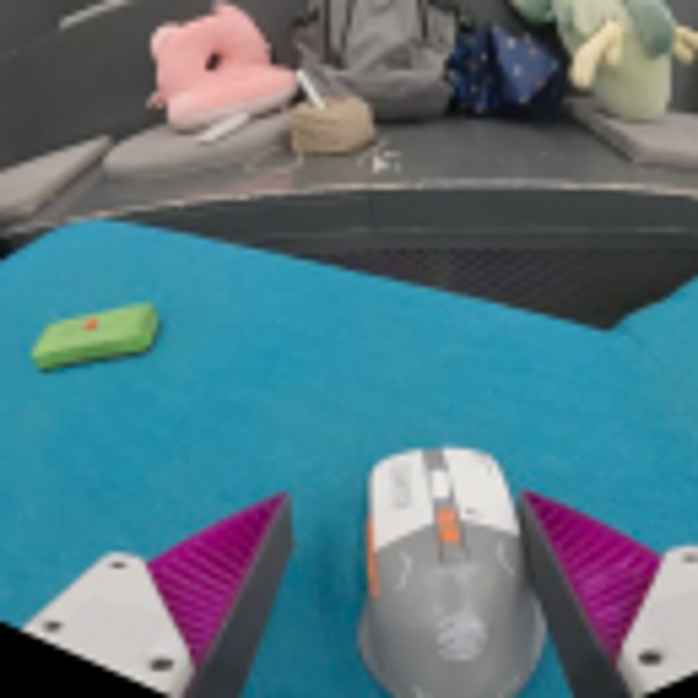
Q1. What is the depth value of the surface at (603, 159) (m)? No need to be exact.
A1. Looks like 0.66 meters.

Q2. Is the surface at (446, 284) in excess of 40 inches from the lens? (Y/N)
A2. N

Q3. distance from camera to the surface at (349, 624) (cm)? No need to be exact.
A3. That's 17 centimeters.

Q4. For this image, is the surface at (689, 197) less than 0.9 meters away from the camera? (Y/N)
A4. Y

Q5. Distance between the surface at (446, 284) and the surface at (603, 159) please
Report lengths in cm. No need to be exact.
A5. Approximately 36 centimeters.

